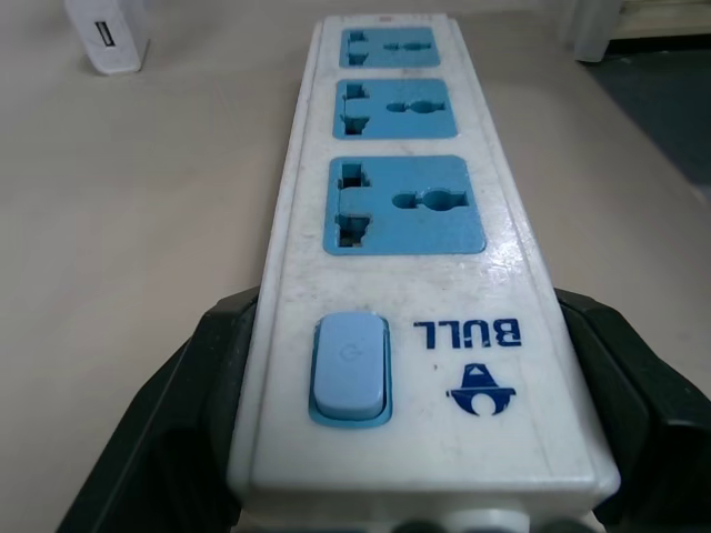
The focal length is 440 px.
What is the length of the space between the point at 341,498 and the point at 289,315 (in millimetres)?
30

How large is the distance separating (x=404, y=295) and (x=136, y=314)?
7.7 centimetres

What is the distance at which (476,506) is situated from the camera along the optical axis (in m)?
0.062

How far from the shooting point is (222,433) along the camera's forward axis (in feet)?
0.206

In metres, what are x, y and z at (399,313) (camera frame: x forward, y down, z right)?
(0.076, 0.008, 0.007)

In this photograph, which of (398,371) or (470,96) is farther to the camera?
(470,96)

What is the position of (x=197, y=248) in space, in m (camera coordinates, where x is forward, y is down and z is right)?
(0.130, -0.006, -0.047)

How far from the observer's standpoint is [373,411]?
0.065 metres

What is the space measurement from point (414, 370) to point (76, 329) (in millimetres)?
93

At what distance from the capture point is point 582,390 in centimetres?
6.8

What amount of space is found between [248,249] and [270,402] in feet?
0.227

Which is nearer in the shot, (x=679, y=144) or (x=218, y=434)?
(x=218, y=434)

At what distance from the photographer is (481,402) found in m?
0.067

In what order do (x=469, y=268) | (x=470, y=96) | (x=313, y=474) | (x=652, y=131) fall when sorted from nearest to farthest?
(x=313, y=474), (x=469, y=268), (x=470, y=96), (x=652, y=131)

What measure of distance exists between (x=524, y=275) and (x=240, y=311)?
0.053 m

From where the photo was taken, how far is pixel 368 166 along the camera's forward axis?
0.341 ft

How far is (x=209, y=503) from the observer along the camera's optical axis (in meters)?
0.063

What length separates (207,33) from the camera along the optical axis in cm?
22.6

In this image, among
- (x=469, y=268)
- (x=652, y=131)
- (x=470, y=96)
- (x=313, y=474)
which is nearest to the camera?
(x=313, y=474)

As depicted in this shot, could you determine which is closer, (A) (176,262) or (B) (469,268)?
(B) (469,268)

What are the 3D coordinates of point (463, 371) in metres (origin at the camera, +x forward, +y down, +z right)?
(0.070, 0.017, 0.017)

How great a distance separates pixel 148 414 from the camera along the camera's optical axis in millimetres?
60
